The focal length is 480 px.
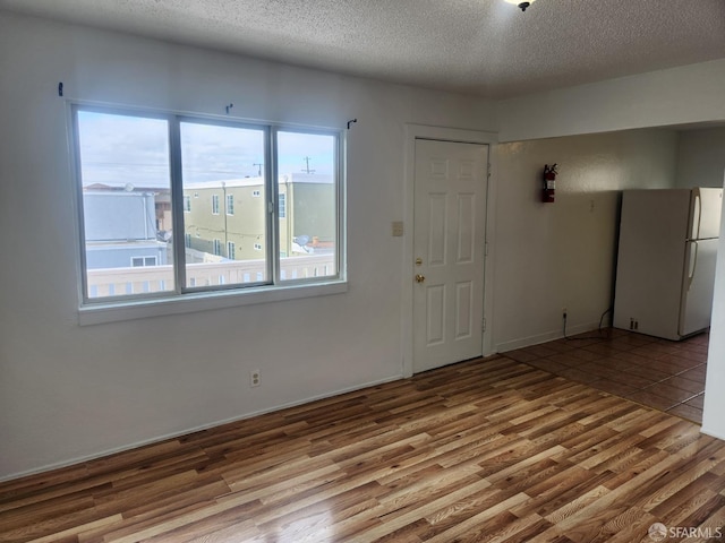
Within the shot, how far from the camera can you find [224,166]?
10.1 ft

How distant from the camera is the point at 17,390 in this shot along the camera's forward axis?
250cm

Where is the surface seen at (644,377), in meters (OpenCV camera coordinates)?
(2.38, 0.89, 4.03)

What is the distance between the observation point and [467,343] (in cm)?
443

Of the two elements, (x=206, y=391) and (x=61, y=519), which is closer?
(x=61, y=519)

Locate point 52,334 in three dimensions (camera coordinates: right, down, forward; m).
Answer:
(-1.66, 0.34, 2.56)

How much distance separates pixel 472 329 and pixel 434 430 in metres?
1.53

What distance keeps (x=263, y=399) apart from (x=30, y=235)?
5.63 feet

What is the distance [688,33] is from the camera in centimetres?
248

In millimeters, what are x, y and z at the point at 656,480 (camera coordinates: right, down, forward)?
(1563, 1111, 2539)

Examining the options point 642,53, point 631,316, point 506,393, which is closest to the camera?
point 642,53

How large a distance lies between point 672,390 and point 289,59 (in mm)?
3743

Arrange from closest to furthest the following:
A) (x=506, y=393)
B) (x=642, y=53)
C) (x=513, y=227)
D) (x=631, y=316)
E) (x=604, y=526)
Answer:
(x=604, y=526)
(x=642, y=53)
(x=506, y=393)
(x=513, y=227)
(x=631, y=316)

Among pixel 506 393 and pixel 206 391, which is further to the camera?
pixel 506 393

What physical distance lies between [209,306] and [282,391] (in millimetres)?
850

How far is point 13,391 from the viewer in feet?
8.15

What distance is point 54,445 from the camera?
2615 mm

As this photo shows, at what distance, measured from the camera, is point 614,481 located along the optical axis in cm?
254

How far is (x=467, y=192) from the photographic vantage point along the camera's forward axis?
4.19 meters

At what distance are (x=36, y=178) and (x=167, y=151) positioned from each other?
69 centimetres

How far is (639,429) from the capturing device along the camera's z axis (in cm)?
312

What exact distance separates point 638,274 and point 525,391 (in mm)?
2573

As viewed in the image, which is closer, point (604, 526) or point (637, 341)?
point (604, 526)
